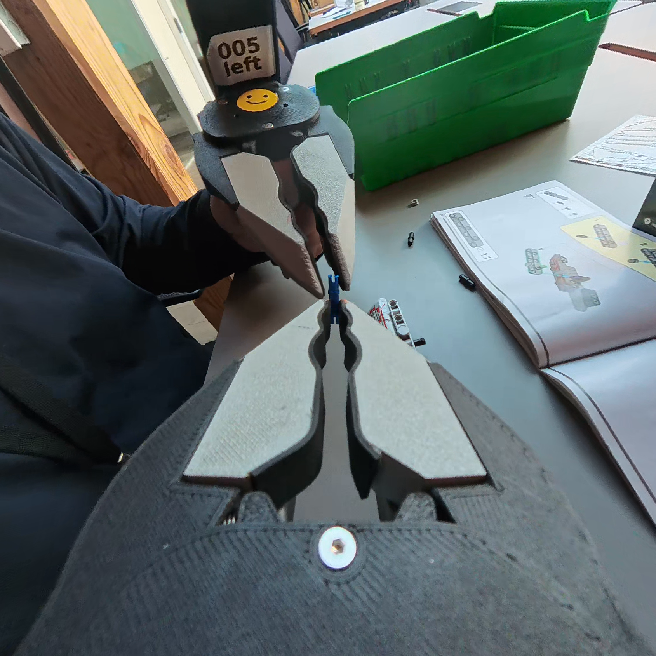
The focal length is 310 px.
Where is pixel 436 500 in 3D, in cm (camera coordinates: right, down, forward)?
(2.1, 3.4, 6.0)

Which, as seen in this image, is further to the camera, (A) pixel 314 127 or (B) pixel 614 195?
(B) pixel 614 195

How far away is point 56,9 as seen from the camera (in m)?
0.649

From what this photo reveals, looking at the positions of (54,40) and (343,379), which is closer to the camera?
(343,379)

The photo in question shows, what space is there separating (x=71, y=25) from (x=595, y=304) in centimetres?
104.8

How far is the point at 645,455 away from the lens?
0.462ft

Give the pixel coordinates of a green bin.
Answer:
(468,93)

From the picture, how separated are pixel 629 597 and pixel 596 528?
24mm

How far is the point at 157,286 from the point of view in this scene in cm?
38.7

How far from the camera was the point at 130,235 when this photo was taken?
362 millimetres

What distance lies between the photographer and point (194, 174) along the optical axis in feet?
10.895

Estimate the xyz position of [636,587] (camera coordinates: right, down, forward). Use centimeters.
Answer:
(12.4, 10.4, 12.0)

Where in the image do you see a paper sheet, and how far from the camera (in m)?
(629, 145), 0.312 m

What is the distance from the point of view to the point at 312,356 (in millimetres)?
99

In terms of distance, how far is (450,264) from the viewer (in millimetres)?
274

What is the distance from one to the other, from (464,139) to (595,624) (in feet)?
1.453

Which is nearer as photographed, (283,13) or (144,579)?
(144,579)

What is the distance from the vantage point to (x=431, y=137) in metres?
0.363

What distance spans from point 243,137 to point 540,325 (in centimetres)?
21.2

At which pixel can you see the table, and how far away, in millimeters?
(468,363), 206 millimeters

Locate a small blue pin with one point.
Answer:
(332, 297)
